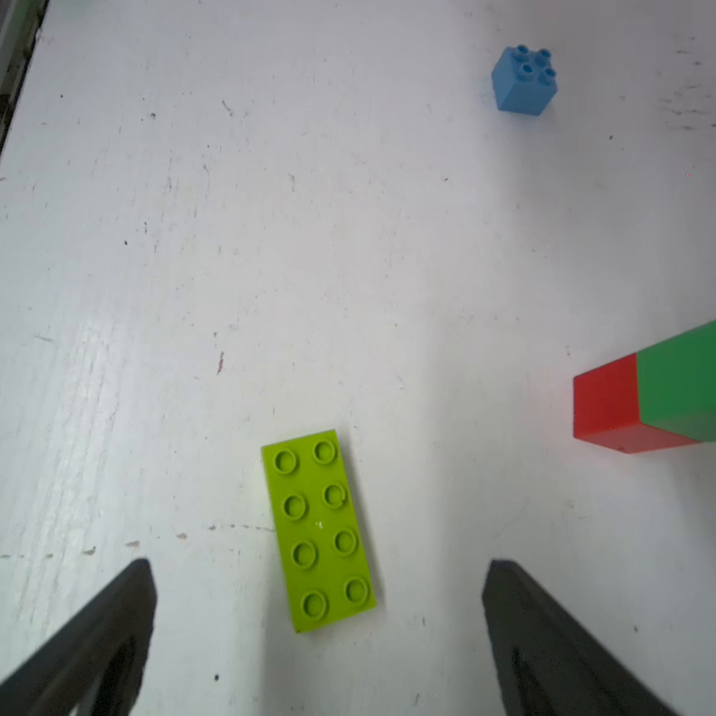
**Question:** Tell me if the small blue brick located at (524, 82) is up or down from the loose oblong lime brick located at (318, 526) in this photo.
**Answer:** up

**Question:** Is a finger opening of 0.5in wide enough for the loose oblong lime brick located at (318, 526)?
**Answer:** no

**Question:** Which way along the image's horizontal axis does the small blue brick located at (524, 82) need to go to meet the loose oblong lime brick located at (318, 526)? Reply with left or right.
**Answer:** left

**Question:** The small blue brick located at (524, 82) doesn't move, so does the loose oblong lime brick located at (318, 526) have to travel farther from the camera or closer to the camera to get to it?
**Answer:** farther

